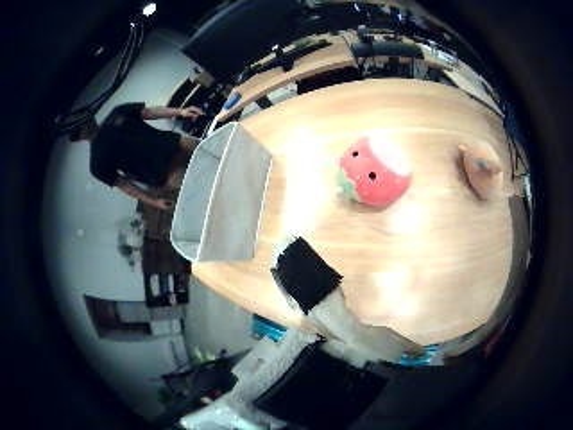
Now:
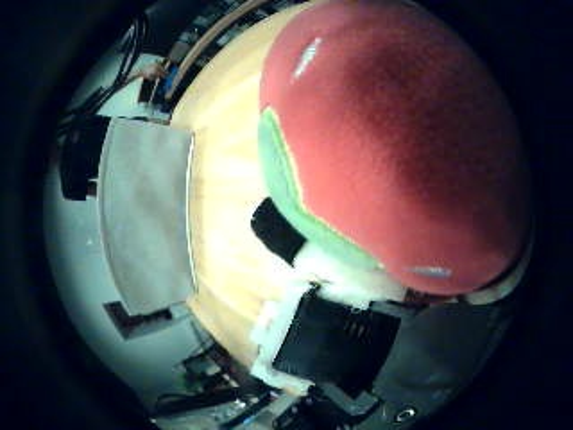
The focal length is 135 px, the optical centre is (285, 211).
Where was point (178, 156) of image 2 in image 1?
[265, 164]
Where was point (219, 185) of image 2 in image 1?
[302, 180]
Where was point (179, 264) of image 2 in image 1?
[252, 228]
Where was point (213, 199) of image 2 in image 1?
[297, 187]
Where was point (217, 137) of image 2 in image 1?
[299, 160]
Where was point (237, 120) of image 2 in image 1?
[313, 155]
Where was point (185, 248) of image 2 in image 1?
[257, 219]
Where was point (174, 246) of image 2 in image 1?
[253, 214]
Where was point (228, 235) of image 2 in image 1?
[307, 201]
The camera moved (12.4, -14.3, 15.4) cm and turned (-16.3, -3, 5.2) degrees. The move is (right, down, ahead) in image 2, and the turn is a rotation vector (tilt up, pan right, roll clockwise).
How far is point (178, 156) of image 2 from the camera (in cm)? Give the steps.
Same point in image 1: (265, 164)
Lens distortion: too large to triangulate
Estimated depth ≈ 17.8 cm
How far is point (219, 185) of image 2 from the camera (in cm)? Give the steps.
Same point in image 1: (302, 180)
Lens distortion: small
Corrected for the turn = (302, 180) rotated by (16.3, 3, -5.2) degrees = (307, 133)
Parallax in x = 307 - 219 = 88 px
Pixels from centre = 307 - 285 = 22 px
Depth = (focal length * move right - pixels from centre * move ahead) / parallax = (135 * 12.4 - 22 * 15.4) / 88 = (1674 - 338.8) / 88 = 1335.2 / 88 = 15.2 cm
